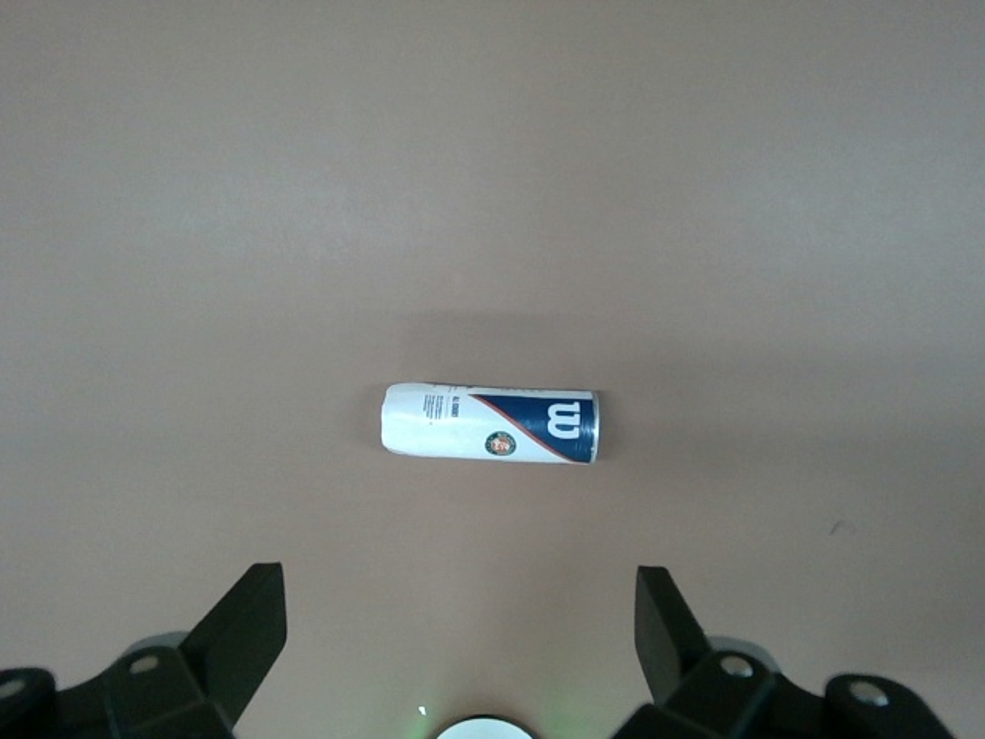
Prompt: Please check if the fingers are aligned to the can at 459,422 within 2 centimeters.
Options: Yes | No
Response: No

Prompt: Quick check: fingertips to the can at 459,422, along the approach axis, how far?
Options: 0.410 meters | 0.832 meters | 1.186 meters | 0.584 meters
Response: 0.410 meters

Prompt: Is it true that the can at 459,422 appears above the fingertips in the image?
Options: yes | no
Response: yes

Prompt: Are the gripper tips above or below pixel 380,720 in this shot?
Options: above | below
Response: above

